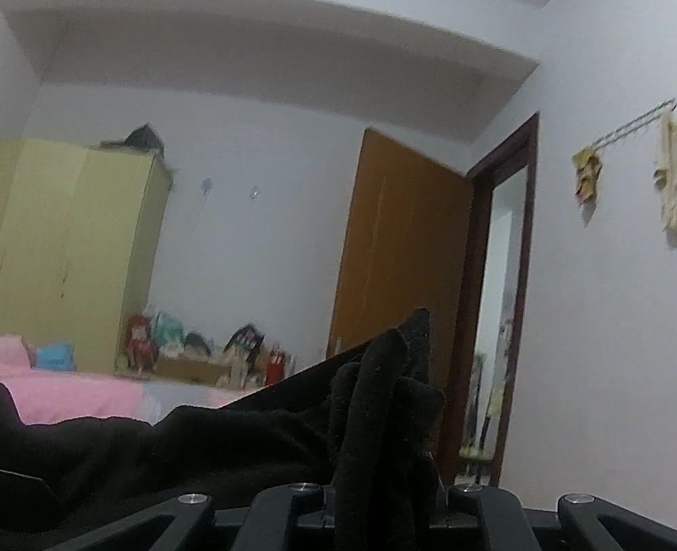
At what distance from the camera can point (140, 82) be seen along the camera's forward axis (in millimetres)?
2709

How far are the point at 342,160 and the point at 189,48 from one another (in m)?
1.172

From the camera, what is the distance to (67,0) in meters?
2.013

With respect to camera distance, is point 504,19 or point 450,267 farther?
point 450,267

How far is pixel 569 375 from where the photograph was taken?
1458mm

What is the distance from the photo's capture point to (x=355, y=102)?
282.7cm

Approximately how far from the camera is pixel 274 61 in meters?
2.788

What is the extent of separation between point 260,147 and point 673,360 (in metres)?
2.294

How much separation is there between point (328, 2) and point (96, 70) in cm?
157.1

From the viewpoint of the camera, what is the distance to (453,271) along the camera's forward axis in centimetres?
264.8

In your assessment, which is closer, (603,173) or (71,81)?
(603,173)

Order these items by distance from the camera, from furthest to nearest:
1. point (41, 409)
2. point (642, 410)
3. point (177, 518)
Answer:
point (642, 410), point (41, 409), point (177, 518)

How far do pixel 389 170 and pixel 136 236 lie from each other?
4.044 ft

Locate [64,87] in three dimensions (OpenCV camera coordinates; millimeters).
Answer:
(-1682, -1187, 2655)

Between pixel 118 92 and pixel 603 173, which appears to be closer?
pixel 603 173

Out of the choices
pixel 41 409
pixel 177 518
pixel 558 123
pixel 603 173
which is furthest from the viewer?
pixel 558 123

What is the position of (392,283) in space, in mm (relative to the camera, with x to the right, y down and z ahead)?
(255, 38, 2425)

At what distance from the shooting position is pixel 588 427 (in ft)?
4.236

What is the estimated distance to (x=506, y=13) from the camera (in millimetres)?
2111

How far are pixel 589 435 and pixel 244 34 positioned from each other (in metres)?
2.693

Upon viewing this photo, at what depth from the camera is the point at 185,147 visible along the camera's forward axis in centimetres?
268.9

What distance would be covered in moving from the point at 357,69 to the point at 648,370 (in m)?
2.360

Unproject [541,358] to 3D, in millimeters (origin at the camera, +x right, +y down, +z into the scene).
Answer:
(707, 278, 1665)
